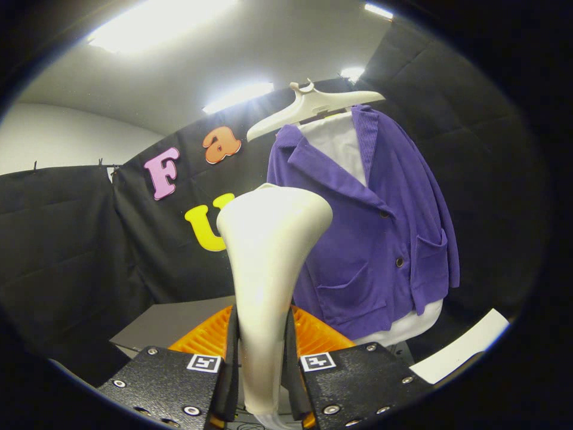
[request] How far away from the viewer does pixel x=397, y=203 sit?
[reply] 0.358 meters
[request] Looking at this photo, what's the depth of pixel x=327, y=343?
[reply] 0.079 meters
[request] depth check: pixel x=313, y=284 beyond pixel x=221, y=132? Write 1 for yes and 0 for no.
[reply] 0
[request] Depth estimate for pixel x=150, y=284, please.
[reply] 0.909 meters
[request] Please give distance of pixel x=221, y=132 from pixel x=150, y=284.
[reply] 1.138 meters
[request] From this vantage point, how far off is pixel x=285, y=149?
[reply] 0.390 meters
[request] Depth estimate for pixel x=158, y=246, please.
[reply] 0.955 meters
